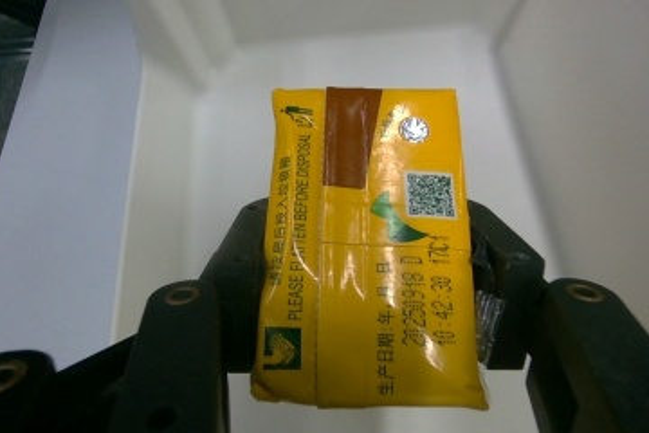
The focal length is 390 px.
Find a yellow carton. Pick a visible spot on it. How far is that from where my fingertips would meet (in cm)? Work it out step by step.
Where the fingertips would meet: at (369, 239), depth ≈ 11.2 cm
Yellow carton: at (366, 343), depth ≈ 7.4 cm
Ahead = object depth - fingertip depth = 7.4 - 11.2 = -3.8 cm
Right of the fingertips ≈ -0.3 cm
Down from the fingertips ≈ 1.8 cm
Straight-line distance = sqrt(ahead^2 + right^2 + down^2) = sqrt((-3.8)^2 + (-0.3)^2 + 1.8^2) = 4.2 cm
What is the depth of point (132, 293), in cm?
15.4
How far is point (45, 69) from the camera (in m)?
0.234
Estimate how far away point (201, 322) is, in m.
0.063
